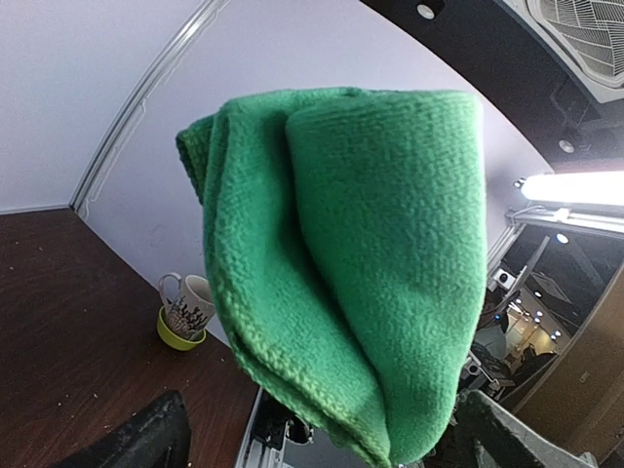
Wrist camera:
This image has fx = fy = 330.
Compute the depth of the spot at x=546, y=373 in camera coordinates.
Depth: 2324 millimeters.
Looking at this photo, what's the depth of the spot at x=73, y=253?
It's 610 millimeters away.
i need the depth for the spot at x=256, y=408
That's 643 millimeters.
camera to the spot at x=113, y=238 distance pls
Somewhere near 816 millimeters.
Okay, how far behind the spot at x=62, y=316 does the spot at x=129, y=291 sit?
My estimate is 217 millimeters.
